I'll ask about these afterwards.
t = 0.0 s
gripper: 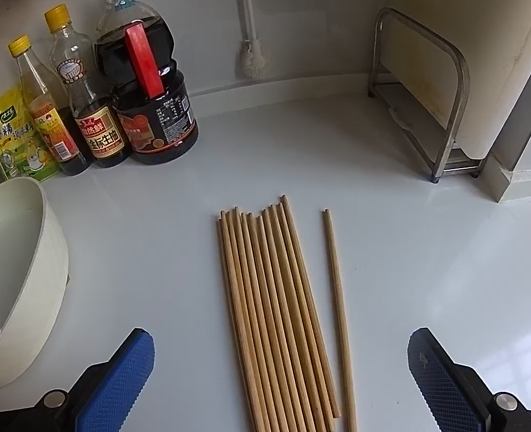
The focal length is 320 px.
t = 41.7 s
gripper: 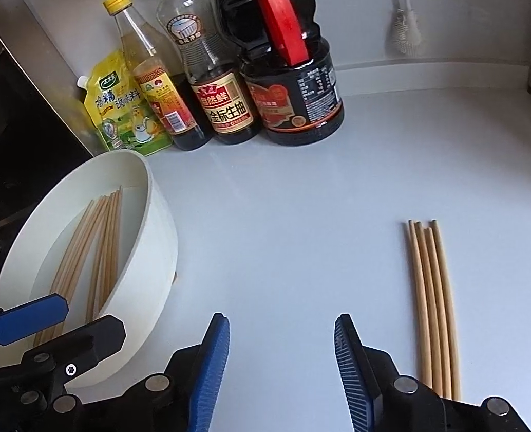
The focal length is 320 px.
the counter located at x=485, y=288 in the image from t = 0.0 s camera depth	26.1 cm.
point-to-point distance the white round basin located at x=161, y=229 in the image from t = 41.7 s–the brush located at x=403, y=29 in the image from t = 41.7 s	34.8 cm.
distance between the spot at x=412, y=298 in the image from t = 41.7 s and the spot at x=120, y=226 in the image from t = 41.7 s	32.0 cm.
